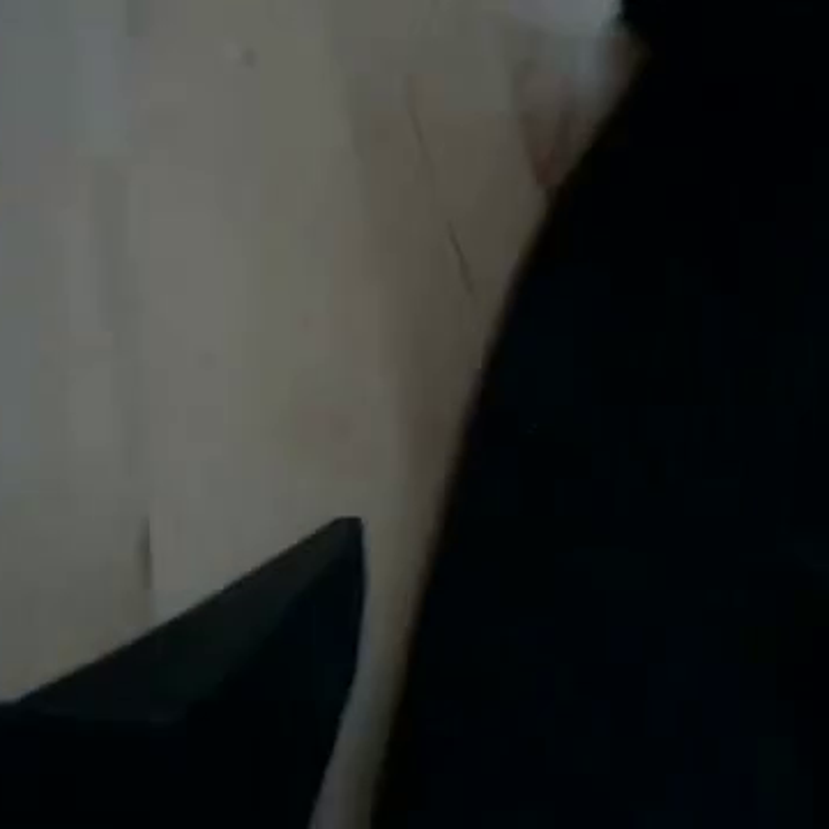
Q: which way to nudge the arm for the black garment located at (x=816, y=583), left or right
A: right
